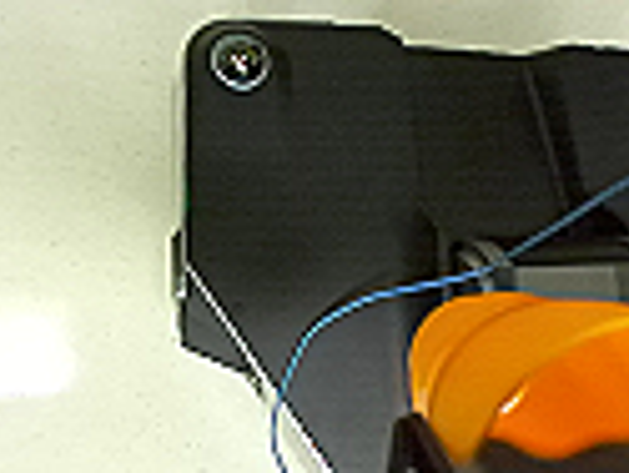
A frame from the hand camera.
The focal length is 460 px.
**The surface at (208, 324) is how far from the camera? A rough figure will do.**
41cm

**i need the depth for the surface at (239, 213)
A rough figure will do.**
41cm

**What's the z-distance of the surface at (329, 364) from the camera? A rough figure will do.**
39cm

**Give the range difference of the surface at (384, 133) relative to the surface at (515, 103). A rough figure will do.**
-9cm

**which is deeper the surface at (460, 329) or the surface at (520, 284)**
the surface at (520, 284)

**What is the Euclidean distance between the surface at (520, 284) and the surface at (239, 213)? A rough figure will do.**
24cm

